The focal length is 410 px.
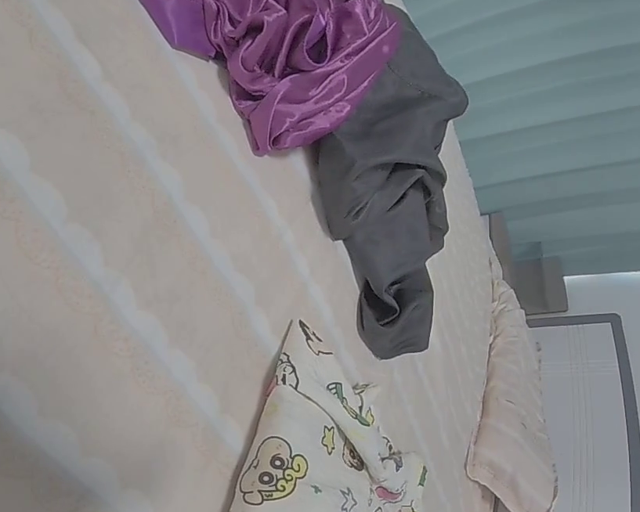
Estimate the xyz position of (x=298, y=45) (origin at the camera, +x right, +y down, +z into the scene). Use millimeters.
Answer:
(-11, -164, 314)

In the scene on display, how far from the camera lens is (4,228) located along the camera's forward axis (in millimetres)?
145

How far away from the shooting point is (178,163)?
250 millimetres

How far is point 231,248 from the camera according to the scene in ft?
0.901

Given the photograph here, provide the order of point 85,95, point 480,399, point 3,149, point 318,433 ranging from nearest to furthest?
point 3,149, point 85,95, point 318,433, point 480,399

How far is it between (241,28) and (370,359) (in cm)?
33.0

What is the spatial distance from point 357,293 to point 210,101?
0.238 meters

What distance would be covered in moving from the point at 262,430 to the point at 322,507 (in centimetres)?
6.5

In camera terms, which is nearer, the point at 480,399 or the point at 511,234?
the point at 480,399

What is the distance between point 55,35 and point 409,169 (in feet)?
0.966

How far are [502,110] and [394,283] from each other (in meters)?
1.363

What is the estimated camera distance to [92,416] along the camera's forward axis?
0.158m

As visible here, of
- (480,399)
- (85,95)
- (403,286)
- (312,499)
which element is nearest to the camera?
(85,95)

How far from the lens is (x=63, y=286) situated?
163 millimetres

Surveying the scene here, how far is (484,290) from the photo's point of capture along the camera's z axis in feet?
3.726

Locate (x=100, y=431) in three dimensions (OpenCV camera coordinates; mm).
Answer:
(-102, 80, 159)

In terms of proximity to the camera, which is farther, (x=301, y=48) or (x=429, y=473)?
(x=429, y=473)

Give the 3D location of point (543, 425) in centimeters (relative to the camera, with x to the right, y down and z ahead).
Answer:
(69.8, 46.3, 111.6)

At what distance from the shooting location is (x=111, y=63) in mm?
222

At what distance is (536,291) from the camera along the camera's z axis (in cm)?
166.6

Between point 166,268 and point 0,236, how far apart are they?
94mm

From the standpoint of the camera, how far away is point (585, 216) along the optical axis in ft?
5.437

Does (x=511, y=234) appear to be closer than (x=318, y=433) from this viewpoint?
No
